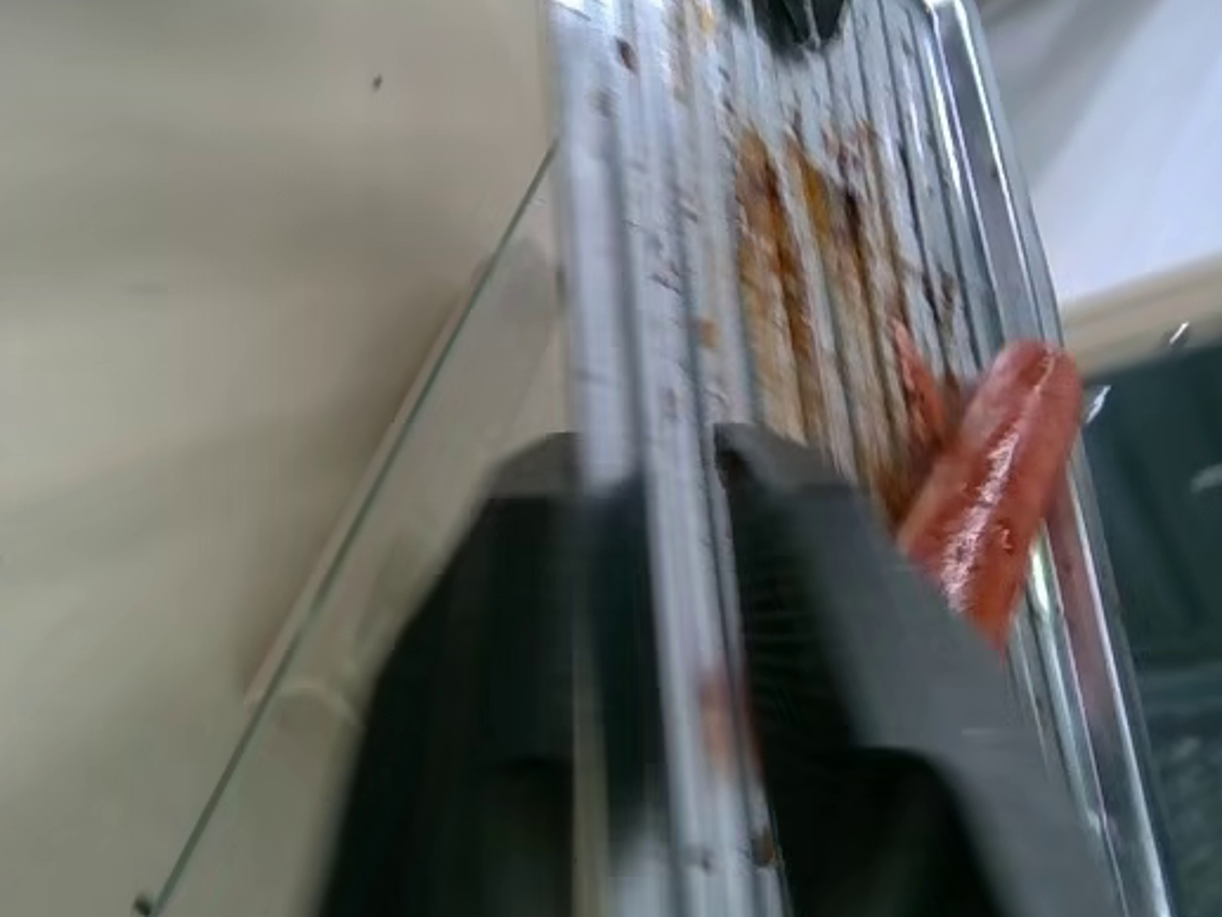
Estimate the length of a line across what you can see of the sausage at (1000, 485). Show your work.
True size: about 1.9 cm
Endpoints: (937, 462), (1053, 505)
Size in the image = sqrt((1053 - 937)^2 + (505 - 462)^2) = 124 px
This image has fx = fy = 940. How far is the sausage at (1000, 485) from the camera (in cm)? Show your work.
Depth = focal length * true size / size in the image = 940 * 1.9 / 124 = 14.4 cm
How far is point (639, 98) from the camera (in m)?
0.114
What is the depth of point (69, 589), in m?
0.138
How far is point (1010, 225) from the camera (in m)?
0.212
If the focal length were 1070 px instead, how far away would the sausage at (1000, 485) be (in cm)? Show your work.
Depth = focal length * true size / size in the image = 1070 * 1.9 / 124 = 16.4 cm
